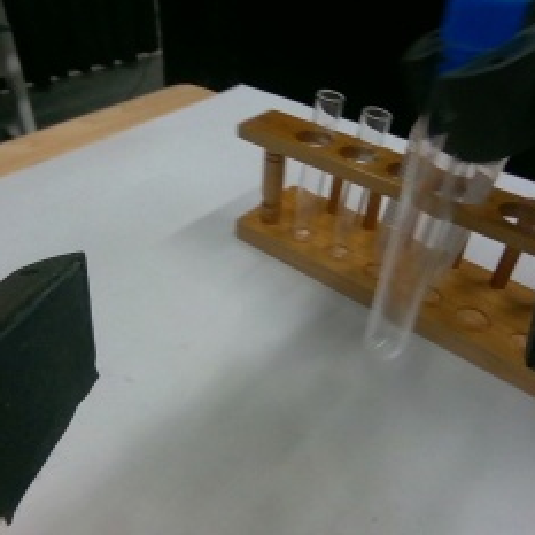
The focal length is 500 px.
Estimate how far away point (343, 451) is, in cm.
23.0
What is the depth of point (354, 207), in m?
0.37
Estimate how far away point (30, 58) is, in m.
2.07
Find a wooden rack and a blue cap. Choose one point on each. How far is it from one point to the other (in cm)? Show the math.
Wooden rack: at (478, 306), depth ≈ 29.0 cm
Blue cap: at (485, 12), depth ≈ 11.0 cm
Offset across the image ≈ 11.2 cm
Depth offset = 29.0 - 11.0 = 18.0 cm
Distance = √(offset across the image² + depth offset²) = √(11.2² + 18.0²) = 21.2 cm
